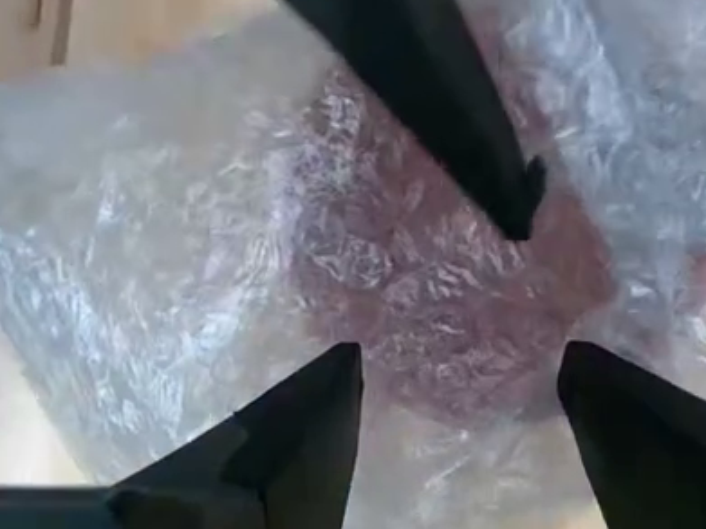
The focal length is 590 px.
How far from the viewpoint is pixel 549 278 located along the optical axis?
175 mm

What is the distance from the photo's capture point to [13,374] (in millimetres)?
279

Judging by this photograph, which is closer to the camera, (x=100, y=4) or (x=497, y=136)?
(x=497, y=136)

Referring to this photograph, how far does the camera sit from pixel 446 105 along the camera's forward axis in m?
0.087

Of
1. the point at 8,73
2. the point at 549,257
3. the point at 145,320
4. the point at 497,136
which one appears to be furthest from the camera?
the point at 8,73

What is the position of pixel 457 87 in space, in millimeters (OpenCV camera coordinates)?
(16, -26, 86)

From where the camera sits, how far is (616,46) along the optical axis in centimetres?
18.4

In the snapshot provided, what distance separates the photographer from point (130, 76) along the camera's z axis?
26.7cm

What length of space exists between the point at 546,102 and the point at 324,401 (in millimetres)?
144

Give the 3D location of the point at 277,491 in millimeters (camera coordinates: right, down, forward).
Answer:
(-8, 24, 61)

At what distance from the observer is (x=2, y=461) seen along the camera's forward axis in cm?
27.7

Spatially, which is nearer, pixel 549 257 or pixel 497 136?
pixel 497 136

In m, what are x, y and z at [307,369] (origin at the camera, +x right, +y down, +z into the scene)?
(-0.007, 0.016, 0.093)

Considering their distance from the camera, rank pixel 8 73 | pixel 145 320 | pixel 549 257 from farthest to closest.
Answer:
1. pixel 8 73
2. pixel 145 320
3. pixel 549 257

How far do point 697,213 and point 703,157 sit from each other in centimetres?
1.8

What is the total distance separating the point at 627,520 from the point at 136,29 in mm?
272

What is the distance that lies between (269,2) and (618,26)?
14.2cm

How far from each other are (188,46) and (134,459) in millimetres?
171

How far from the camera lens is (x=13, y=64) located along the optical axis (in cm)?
28.8

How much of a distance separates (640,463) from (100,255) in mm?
210

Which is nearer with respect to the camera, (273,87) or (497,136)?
(497,136)

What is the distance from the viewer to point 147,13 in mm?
268

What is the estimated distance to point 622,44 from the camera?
0.184 meters
